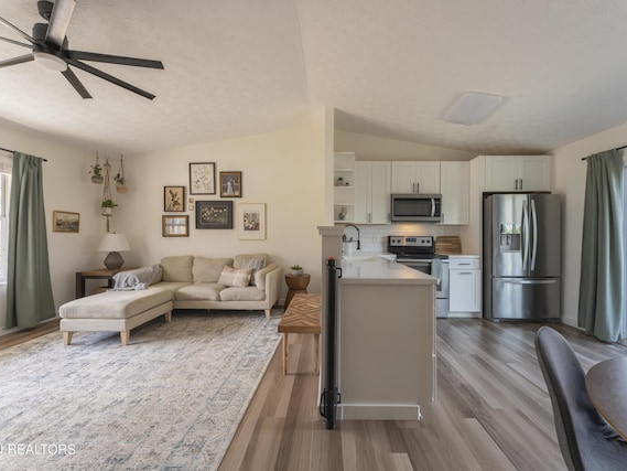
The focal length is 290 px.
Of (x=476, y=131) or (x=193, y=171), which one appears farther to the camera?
(x=193, y=171)

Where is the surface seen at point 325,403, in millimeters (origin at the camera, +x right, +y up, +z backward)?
(81, -1031, -1783)

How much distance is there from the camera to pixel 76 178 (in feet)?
15.0

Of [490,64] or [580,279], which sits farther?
[580,279]

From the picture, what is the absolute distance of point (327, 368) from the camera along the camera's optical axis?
5.86 ft

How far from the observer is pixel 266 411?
1.97 metres

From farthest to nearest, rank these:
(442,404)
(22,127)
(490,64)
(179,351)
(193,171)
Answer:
(193,171) → (22,127) → (179,351) → (490,64) → (442,404)

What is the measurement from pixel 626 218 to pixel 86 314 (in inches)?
233

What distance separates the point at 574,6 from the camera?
170 centimetres

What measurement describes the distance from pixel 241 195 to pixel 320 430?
154 inches

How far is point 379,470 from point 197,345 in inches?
90.6

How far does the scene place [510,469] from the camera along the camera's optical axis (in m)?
1.42

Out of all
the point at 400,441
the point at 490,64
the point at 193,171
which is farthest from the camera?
the point at 193,171

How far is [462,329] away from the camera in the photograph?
11.8ft

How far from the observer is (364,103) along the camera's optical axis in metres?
3.49

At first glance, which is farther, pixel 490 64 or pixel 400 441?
pixel 490 64

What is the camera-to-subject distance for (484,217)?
4085 mm

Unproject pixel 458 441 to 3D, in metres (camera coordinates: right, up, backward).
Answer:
(0.84, -1.18, -1.62)

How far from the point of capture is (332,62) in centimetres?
271

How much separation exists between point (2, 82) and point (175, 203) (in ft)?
8.10

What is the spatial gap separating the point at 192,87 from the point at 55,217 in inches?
111

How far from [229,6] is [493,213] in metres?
3.78

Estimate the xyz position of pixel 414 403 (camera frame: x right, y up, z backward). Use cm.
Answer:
(66, -109, -185)
